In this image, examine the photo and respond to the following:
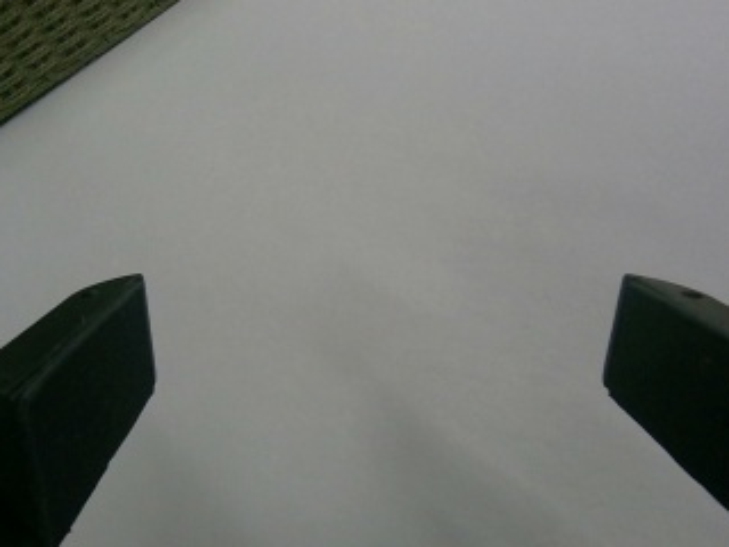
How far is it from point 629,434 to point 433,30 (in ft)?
0.809

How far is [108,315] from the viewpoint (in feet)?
0.243

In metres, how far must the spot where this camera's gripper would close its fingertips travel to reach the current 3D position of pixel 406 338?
0.092

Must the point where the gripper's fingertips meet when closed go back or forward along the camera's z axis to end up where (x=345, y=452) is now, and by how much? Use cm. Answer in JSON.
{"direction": "forward", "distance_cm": 6.9}

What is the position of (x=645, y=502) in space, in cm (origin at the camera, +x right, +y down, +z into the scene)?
(8.6, 7.0, 15.7)

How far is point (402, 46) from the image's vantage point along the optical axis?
302 mm

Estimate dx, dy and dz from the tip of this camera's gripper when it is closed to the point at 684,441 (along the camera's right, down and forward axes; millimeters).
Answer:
(50, 20, -31)

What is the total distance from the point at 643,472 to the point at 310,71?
0.882ft

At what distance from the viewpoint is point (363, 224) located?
0.236 meters

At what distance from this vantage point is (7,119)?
13.97 inches

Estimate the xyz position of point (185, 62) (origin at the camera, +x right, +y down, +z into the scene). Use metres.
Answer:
(-0.128, -0.151, 0.345)

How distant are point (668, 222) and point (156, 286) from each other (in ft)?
0.755

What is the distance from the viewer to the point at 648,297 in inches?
3.44

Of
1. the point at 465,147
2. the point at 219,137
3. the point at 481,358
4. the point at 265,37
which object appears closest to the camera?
the point at 481,358

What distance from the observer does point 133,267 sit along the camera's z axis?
25.1 cm

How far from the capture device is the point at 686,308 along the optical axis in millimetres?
82

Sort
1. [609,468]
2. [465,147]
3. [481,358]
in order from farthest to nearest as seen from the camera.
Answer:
[465,147] > [481,358] > [609,468]

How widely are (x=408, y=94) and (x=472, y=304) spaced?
137 mm

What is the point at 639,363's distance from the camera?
90mm

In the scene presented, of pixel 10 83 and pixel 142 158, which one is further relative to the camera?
pixel 10 83

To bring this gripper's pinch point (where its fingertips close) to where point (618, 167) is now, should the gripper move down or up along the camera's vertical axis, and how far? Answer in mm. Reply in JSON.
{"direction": "up", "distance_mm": 53}

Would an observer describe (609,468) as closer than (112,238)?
Yes

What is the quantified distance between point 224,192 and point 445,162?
118mm

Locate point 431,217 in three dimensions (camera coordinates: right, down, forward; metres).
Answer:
(0.030, -0.026, 0.230)

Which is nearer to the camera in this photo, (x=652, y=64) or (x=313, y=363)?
(x=313, y=363)

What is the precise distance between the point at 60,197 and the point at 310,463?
234 millimetres

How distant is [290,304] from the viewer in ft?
0.722
